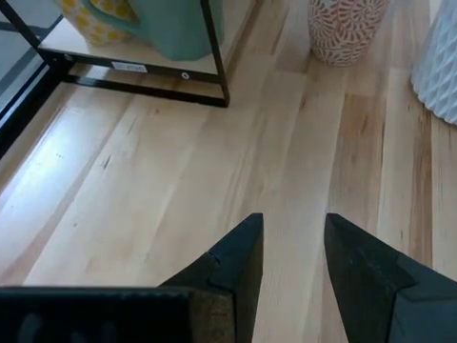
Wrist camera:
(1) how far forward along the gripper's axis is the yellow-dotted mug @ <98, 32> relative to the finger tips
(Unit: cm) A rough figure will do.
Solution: 23
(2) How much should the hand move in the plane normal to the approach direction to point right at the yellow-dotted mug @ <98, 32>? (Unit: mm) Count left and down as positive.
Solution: (+178, -83)
